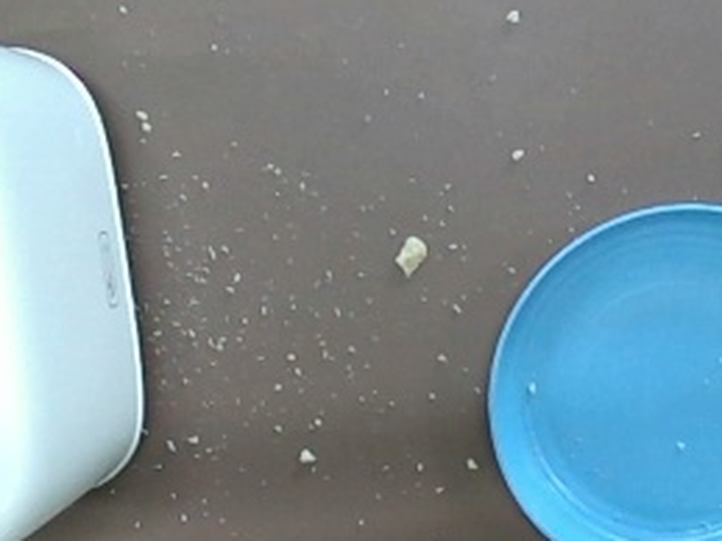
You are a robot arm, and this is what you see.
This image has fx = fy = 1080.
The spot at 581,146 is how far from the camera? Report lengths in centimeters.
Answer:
55.5
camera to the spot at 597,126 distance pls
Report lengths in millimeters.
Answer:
553
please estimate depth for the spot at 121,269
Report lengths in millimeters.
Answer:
554
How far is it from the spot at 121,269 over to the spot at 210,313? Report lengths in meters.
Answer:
0.053
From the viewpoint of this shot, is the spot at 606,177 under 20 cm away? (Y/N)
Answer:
N
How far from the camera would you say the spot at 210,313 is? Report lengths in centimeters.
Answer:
57.8
